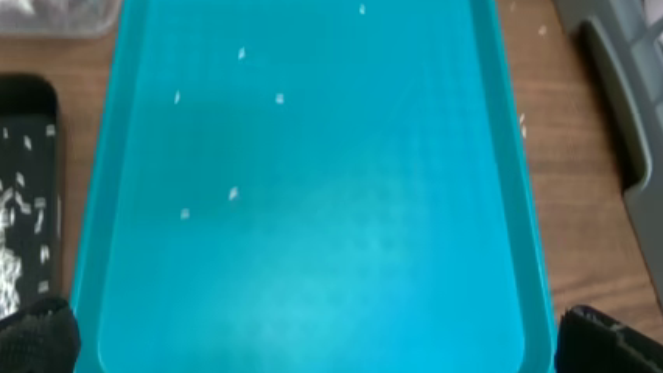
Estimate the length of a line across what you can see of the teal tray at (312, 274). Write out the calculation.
True size ~ 30.1 cm
Opposite edges: (97, 157), (523, 157)
Size in pixels = 523 - 97 = 426 px
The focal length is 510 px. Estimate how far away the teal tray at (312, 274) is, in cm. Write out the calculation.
Distance = focal length * true size / size in pixels = 510 * 30.1 / 426 = 36.0 cm
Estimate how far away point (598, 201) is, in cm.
39.0
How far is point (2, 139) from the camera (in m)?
0.337
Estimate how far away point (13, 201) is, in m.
0.322
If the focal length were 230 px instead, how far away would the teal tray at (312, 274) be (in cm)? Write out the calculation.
Distance = focal length * true size / size in pixels = 230 * 30.1 / 426 = 16.3 cm
